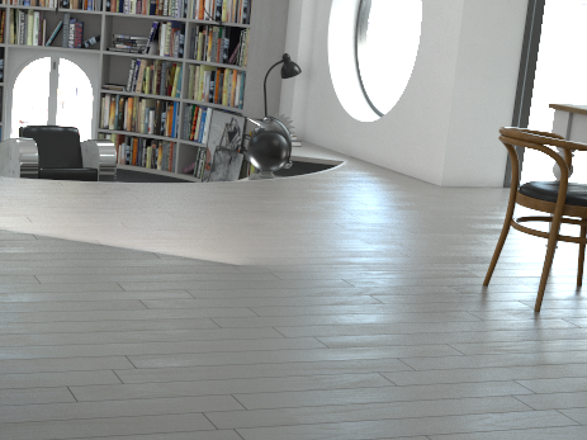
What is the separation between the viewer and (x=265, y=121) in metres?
8.43

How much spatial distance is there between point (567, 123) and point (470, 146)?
2.55m

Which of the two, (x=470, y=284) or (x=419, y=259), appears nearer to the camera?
(x=470, y=284)

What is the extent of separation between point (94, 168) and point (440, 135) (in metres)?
2.85

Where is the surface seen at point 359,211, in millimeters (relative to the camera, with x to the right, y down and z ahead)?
(387, -53, 6790)

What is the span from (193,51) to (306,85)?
1.35 metres

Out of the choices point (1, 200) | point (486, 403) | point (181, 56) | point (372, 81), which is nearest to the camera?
point (486, 403)

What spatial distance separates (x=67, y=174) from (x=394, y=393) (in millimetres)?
5779

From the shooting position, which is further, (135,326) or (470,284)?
(470,284)

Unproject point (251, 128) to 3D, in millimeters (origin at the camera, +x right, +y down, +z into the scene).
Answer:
(-380, -820, 10124)

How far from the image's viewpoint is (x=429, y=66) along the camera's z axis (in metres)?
8.22

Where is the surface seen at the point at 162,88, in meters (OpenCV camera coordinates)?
(-1.27, -1.28, 10.88)

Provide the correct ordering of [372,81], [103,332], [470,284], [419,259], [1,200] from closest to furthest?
[103,332] → [470,284] → [419,259] → [1,200] → [372,81]

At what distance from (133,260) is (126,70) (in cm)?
654

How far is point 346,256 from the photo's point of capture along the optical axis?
5.51m

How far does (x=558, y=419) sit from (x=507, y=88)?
489 centimetres

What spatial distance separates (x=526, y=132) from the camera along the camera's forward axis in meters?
5.15

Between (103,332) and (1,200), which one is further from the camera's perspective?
(1,200)

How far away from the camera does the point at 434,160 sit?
8.16m

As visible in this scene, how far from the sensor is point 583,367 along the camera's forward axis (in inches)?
162

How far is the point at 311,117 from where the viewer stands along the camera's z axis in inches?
391

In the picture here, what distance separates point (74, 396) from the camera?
328 centimetres

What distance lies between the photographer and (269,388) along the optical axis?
11.6 feet
